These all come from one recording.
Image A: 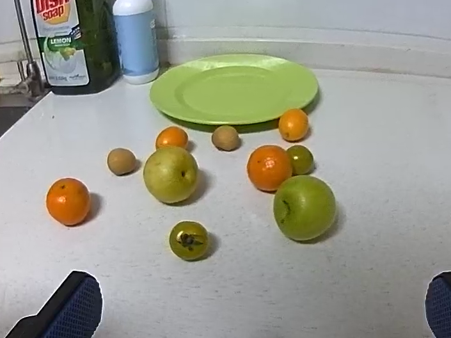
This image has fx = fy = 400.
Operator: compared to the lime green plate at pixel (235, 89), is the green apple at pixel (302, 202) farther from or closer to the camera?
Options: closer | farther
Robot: closer
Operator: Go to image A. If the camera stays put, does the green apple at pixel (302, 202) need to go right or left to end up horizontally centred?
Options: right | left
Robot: left
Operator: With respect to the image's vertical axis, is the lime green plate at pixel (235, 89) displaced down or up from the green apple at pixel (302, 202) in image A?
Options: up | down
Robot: up
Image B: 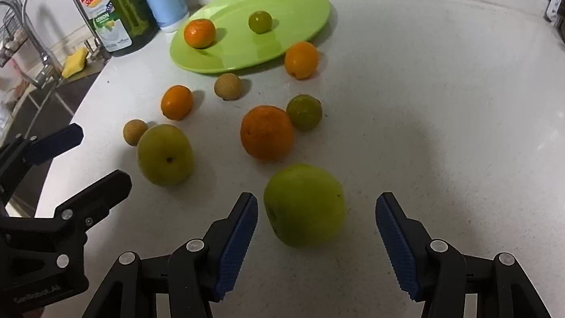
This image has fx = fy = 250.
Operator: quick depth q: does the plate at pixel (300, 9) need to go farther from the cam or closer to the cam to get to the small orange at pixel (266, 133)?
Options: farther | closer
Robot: closer
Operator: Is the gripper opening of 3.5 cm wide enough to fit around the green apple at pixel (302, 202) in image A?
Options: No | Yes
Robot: No
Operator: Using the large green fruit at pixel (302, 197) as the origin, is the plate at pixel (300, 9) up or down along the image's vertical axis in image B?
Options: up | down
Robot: up
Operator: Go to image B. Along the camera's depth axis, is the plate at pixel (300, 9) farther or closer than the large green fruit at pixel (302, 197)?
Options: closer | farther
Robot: farther
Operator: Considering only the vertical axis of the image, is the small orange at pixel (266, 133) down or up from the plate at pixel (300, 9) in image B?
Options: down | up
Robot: down
